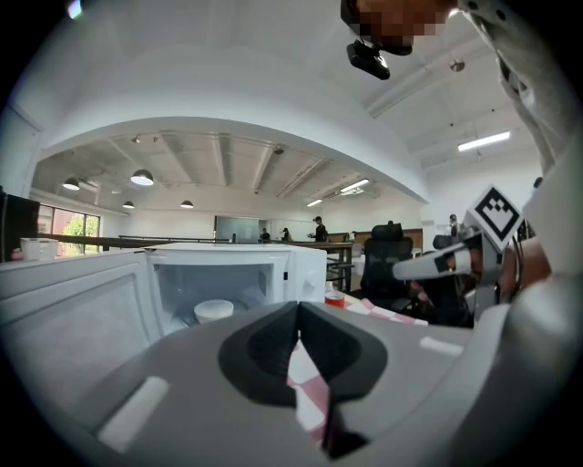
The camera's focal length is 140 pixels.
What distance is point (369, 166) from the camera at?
About 75.2 inches.
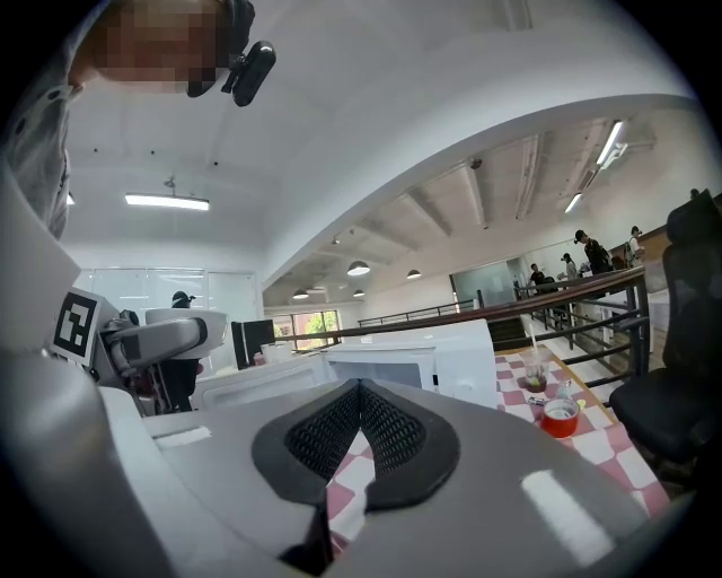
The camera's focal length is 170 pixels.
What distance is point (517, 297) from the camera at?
About 180.2 inches.
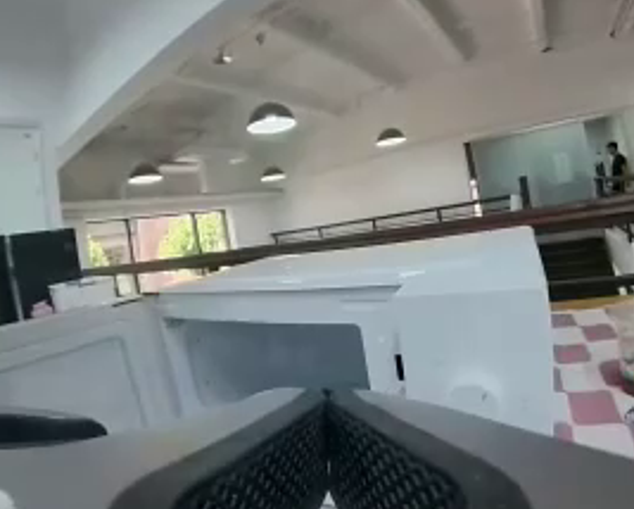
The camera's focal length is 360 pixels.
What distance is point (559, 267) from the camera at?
About 202.2 inches.
